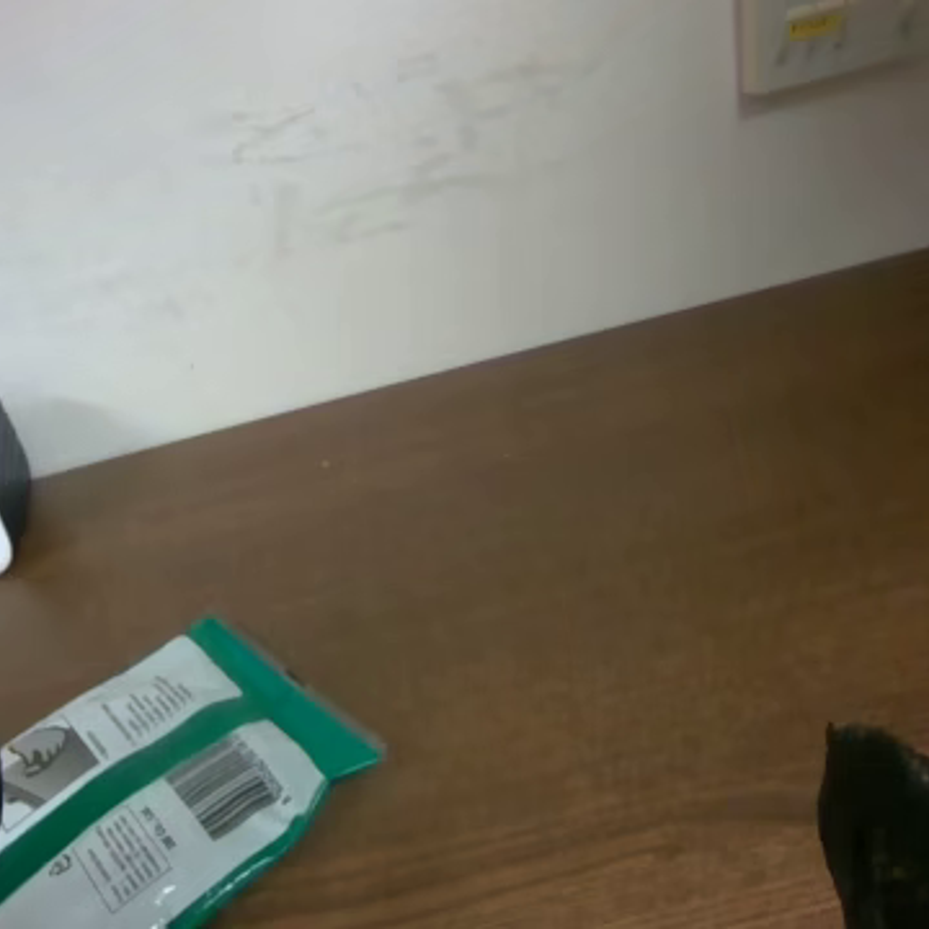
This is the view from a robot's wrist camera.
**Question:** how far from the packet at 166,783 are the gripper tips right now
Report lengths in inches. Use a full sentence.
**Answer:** The separation between the fingertips and the packet at 166,783 measures 9.7 inches.

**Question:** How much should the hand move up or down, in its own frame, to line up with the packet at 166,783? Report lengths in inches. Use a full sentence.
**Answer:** The up/down move of the end effector in its own frame that lines it up with the packet at 166,783 is 6.6 inches down.

